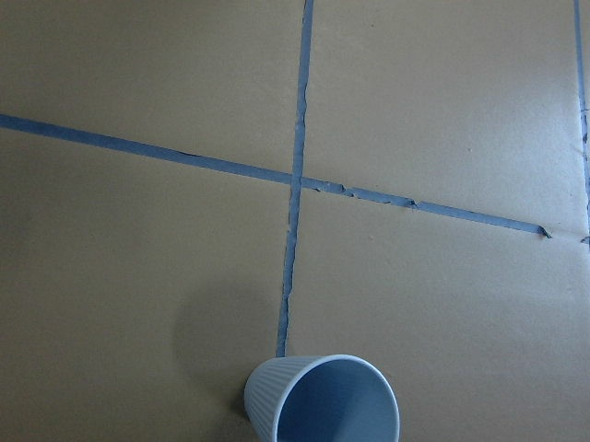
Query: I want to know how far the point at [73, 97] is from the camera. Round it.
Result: about 0.33 m
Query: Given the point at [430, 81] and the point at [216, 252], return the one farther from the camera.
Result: the point at [430, 81]
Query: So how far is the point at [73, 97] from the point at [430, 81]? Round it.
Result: about 0.35 m
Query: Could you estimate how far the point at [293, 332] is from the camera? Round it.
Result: about 0.36 m
